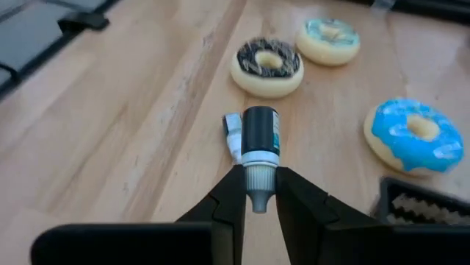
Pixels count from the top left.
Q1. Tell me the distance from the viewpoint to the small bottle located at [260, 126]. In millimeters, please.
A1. 116 millimeters from the camera.

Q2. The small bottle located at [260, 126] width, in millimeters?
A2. I'd put it at 17 millimeters.

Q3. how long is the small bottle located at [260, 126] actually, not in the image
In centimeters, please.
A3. My estimate is 5 centimeters.

